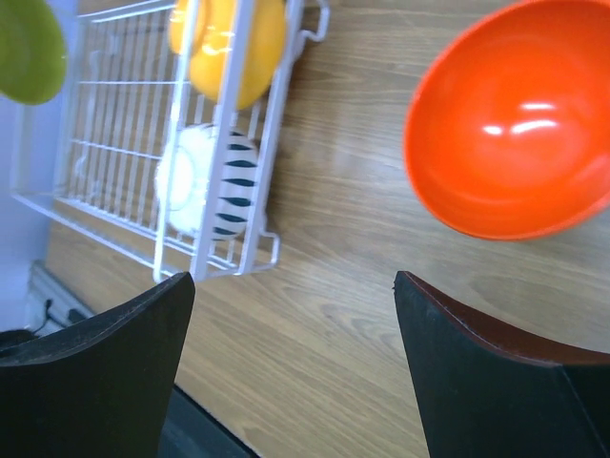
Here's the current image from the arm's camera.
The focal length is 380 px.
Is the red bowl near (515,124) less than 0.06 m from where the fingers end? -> No
